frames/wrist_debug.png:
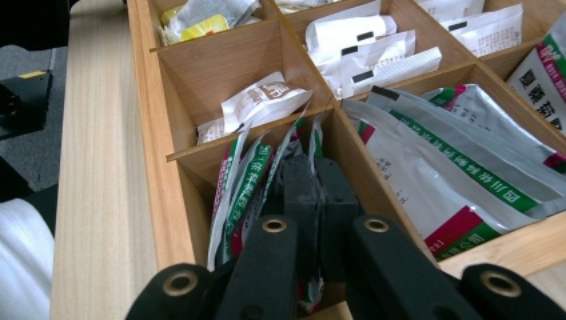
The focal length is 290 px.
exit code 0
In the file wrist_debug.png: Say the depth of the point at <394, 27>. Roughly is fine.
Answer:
170 mm, roughly.
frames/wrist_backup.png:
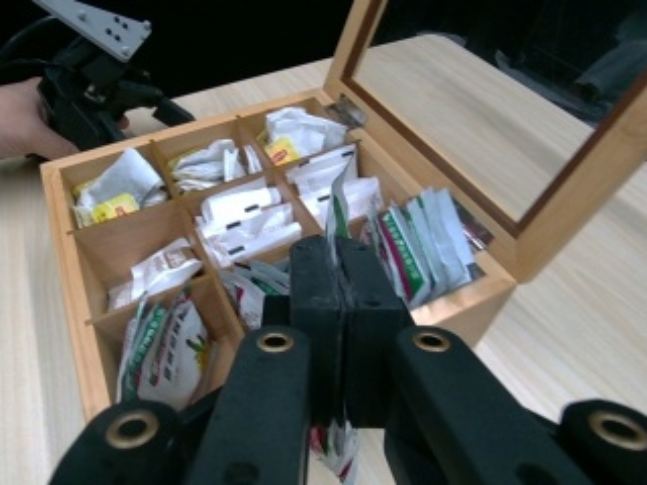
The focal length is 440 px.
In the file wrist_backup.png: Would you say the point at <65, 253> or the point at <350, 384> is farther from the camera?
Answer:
The point at <65, 253> is more distant.
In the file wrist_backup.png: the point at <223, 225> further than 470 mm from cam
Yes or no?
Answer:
no
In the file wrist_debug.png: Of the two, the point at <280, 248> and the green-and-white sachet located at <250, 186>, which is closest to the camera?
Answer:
The point at <280, 248> is in front.
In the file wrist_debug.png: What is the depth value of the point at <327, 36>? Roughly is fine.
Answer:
Depth: 162 mm.
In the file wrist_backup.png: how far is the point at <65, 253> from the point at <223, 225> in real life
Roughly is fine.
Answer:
It comes to 95 mm.
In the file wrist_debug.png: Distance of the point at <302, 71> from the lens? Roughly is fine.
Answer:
It's roughly 146 mm from the lens.
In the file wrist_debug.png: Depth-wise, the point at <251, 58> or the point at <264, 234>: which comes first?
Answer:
The point at <264, 234> is nearer.
